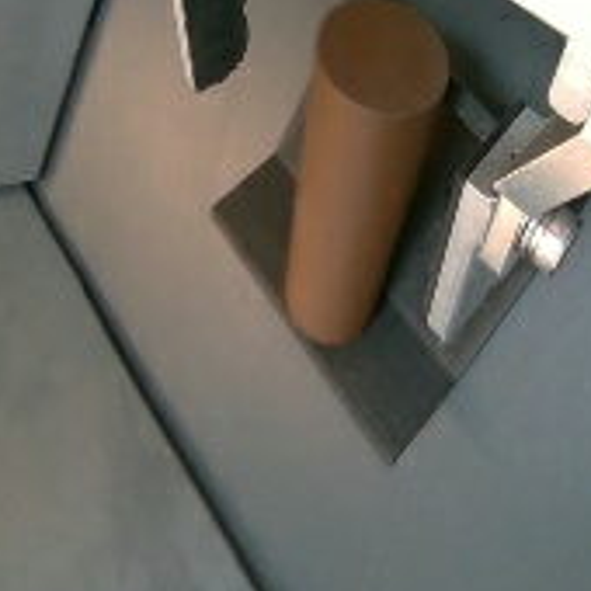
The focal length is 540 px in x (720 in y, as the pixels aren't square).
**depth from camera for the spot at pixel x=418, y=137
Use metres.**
0.158 metres

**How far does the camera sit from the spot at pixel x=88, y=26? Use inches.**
13.6 inches

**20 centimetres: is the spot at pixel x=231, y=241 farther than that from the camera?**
Yes

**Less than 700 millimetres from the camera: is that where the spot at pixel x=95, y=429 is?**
Yes

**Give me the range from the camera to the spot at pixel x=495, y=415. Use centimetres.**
23.3 centimetres

